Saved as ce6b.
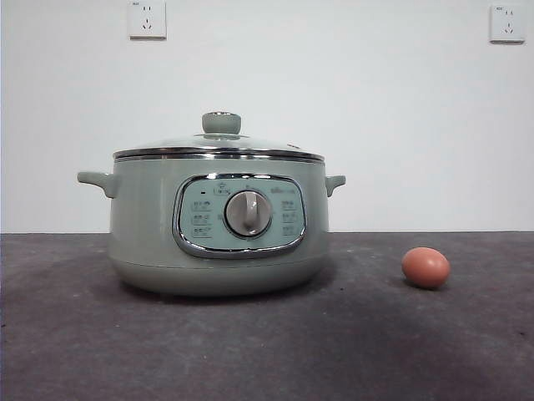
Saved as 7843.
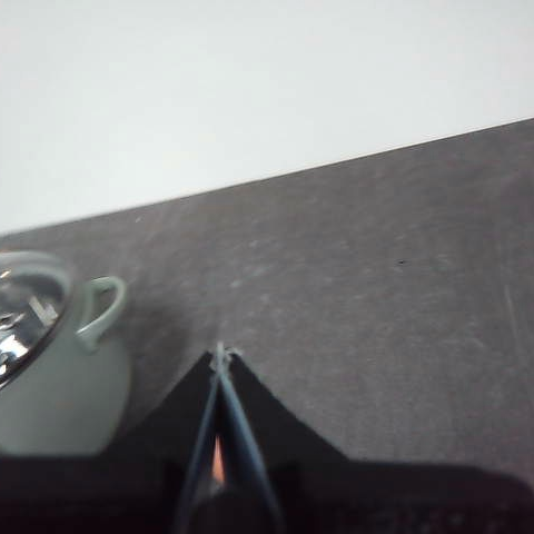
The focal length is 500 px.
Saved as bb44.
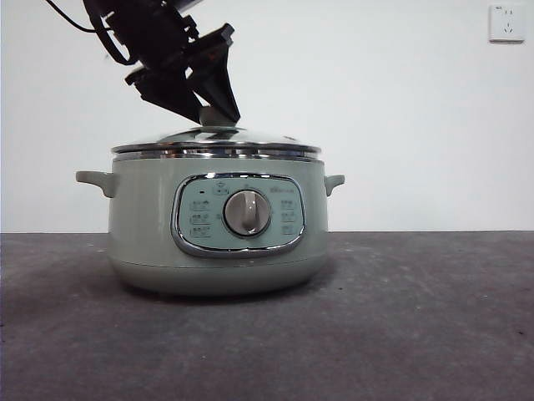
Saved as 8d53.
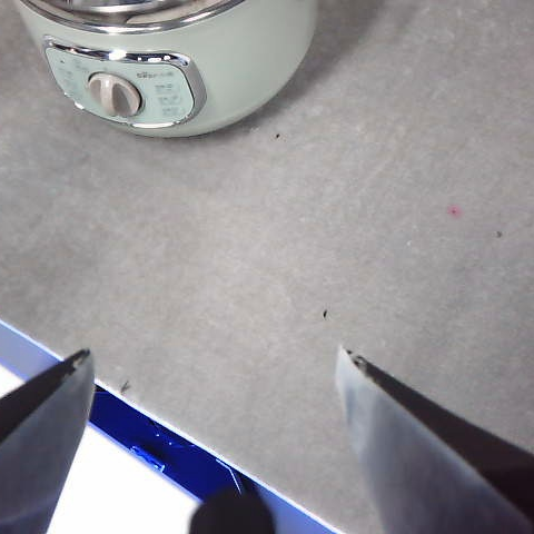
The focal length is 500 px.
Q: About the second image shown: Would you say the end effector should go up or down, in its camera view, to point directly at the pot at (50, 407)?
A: down
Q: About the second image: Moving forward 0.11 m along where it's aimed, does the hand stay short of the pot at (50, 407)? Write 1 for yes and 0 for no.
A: 1
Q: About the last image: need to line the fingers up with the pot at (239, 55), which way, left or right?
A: right
